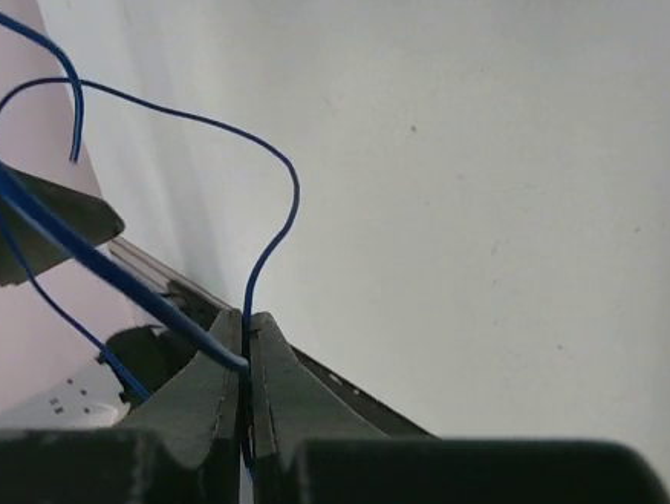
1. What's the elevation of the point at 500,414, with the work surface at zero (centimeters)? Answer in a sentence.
Its height is 0.0 centimetres.
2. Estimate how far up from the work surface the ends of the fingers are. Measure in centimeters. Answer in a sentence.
The tips are 19.8 centimetres up.
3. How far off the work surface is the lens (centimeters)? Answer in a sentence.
It's 25.8 centimetres up.
